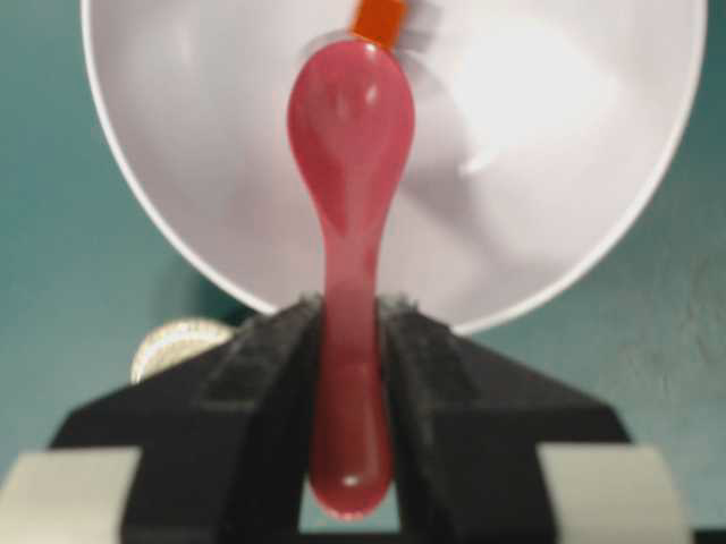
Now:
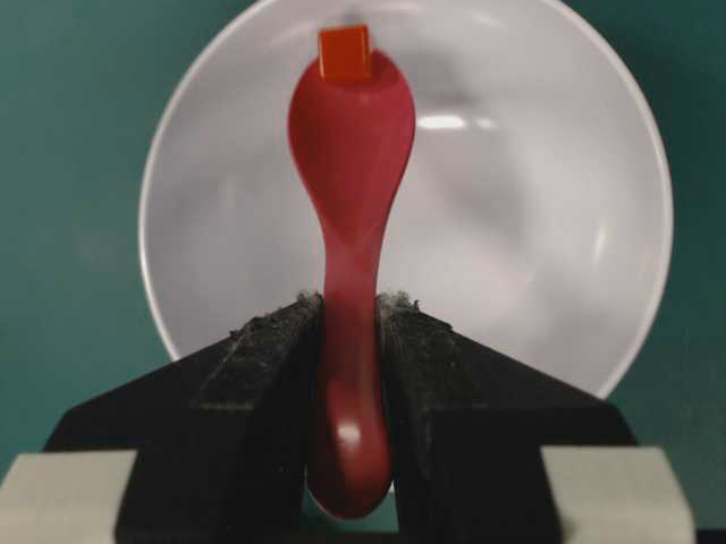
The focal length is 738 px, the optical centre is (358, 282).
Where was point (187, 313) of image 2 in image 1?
[148, 136]
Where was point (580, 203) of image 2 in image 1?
[600, 49]
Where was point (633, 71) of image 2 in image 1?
out of view
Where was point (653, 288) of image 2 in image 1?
[656, 183]
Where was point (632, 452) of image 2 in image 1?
on the gripper
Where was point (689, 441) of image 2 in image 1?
[654, 291]
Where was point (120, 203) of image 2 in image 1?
out of view
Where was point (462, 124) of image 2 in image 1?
out of view
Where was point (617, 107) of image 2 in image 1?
out of view
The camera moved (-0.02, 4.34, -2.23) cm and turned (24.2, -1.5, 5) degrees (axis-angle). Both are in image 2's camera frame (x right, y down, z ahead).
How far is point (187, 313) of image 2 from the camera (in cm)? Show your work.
Same point in image 1: (148, 136)
Lens distortion: small
Corrected for the turn = (148, 136) rotated by (-24.2, 1.5, -5) degrees = (168, 470)
Parallax in y = 470 - 313 = 157 px
Pixels from centre = 470 - 282 = 188 px
Depth = (focal length · move down - pixels from centre · move ahead) / parallax = (738 · 4.34 - 188 · (-2.23)) / 157 = (3202.92 - (-419.24)) / 157 = 3622.16 / 157 = 23.1 cm
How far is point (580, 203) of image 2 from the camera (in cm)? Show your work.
Same point in image 1: (600, 49)
Lens distortion: small
Corrected for the turn = (600, 49) rotated by (-24.2, 1.5, -5) degrees = (603, 347)
Parallax in y = 347 - 203 = 144 px
Pixels from centre = 347 - 282 = 65 px
Depth = (focal length · move down - pixels from centre · move ahead) / parallax = (738 · 4.34 - 65 · (-2.23)) / 144 = (3202.92 - (-144.95)) / 144 = 3347.87 / 144 = 23.2 cm
